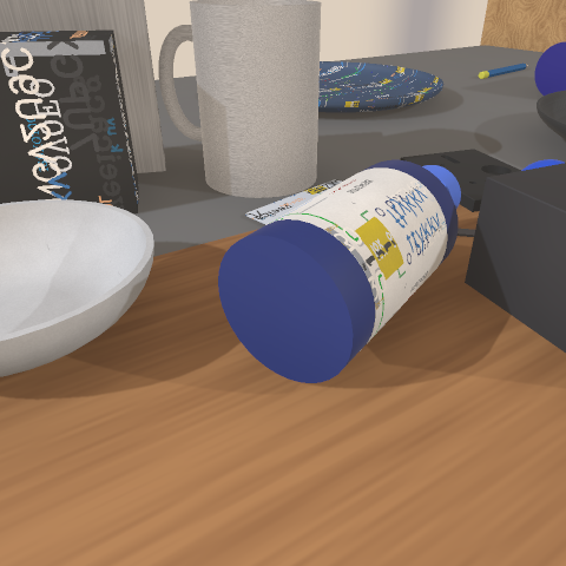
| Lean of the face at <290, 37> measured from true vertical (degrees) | 0 degrees |
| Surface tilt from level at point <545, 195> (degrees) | 1 degree |
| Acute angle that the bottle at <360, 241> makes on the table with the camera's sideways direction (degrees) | 54 degrees |
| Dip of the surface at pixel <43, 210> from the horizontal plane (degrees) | 79 degrees |
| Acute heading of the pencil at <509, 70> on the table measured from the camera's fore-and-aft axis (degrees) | 49 degrees |
